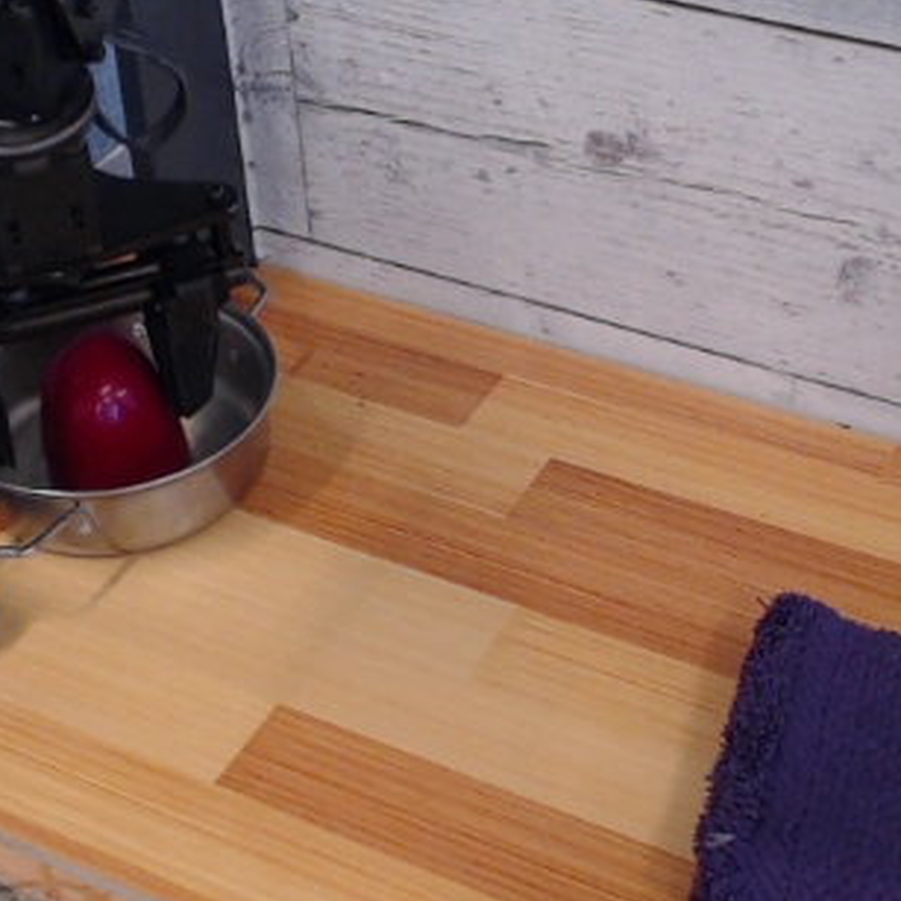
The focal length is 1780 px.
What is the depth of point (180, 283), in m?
0.478
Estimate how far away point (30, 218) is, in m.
0.444
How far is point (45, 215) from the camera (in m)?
0.445
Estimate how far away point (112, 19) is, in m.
0.427
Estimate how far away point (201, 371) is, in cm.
50.4
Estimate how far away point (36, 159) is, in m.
0.421
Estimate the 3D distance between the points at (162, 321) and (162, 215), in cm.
3.4
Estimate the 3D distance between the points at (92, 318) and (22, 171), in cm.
5.9
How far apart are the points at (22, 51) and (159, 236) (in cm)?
7.2
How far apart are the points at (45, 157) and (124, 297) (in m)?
0.066
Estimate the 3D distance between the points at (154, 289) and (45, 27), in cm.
9.3
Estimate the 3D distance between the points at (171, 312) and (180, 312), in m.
0.002
